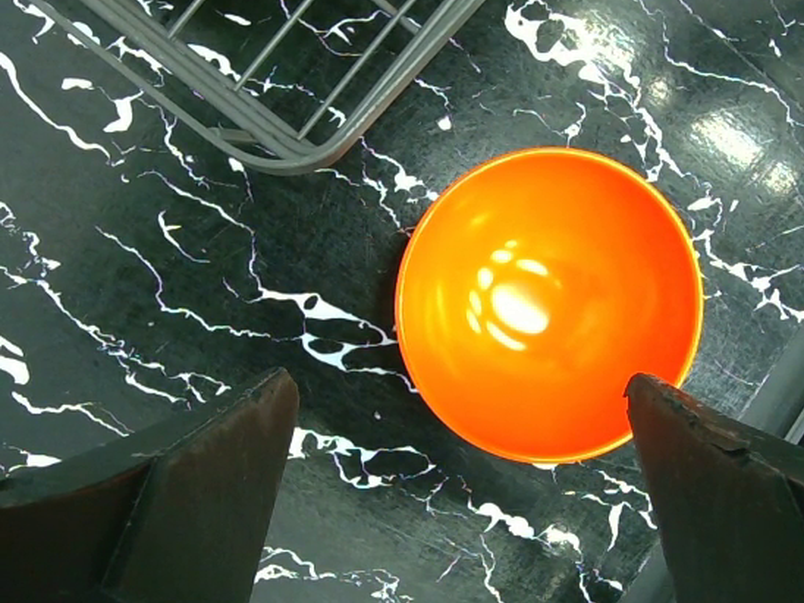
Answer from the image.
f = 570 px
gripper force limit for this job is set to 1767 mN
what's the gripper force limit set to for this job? the gripper force limit is set to 1767 mN.
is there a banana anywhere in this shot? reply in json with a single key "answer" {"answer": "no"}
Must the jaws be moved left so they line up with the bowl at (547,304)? no
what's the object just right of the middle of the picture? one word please bowl
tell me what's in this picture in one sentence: a shiny orange bowl sits on a dark marble-patterned surface with white veins, next to part of a grey rack, with two dark gripper fingers at the bottom.
